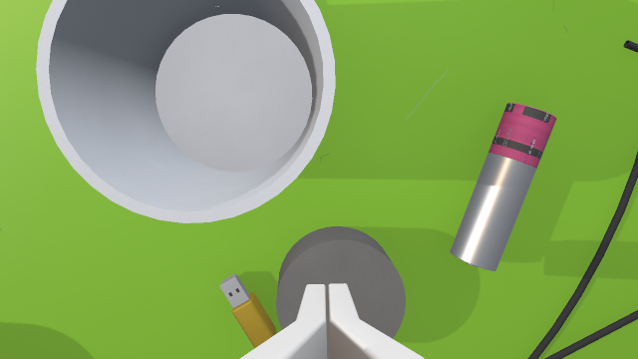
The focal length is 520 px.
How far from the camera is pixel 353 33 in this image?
0.735 feet

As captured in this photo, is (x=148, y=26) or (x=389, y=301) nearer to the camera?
(x=148, y=26)

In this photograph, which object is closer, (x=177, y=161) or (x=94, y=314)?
(x=177, y=161)

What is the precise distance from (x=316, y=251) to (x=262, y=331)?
0.154 ft

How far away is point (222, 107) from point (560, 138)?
152mm

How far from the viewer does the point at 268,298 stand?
23.7 centimetres

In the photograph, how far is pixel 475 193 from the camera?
223mm

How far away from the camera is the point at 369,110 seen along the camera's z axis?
0.749 feet

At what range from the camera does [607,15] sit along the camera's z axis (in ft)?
0.75

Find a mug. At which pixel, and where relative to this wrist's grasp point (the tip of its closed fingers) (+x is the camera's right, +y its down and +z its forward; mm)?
(186, 99), offset (-59, -75, 55)

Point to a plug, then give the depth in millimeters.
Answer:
(248, 311), 223 millimeters

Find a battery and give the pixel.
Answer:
(502, 185)

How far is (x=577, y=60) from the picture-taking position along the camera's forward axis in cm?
22.9

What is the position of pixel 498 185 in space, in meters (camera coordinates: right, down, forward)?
(0.075, 0.003, 0.215)

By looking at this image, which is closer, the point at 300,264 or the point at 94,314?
the point at 300,264

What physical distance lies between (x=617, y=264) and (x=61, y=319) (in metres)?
0.26

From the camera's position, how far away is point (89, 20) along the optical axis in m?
0.14

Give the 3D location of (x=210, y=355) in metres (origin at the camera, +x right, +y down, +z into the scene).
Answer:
(-0.050, 0.081, 0.239)

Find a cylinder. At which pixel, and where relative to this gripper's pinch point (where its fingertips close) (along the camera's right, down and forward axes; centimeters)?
[347,265], offset (0.9, -0.6, 4.5)

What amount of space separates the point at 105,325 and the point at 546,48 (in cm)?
23.4

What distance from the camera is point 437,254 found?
0.24 metres
